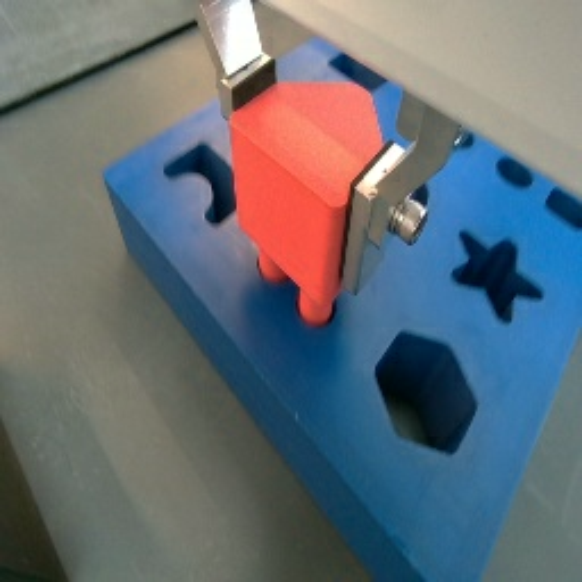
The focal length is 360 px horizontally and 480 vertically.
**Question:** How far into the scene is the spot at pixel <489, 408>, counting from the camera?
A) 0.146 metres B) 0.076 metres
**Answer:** A)

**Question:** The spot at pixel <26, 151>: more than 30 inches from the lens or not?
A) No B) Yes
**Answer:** A)

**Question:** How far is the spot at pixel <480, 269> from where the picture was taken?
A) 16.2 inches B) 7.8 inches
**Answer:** B)

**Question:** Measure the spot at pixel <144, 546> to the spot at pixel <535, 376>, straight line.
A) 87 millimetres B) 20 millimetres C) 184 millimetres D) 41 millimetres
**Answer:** C)

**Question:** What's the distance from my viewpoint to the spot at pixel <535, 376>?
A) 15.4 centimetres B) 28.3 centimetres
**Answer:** A)

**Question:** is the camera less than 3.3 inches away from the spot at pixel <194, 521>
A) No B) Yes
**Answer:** A)

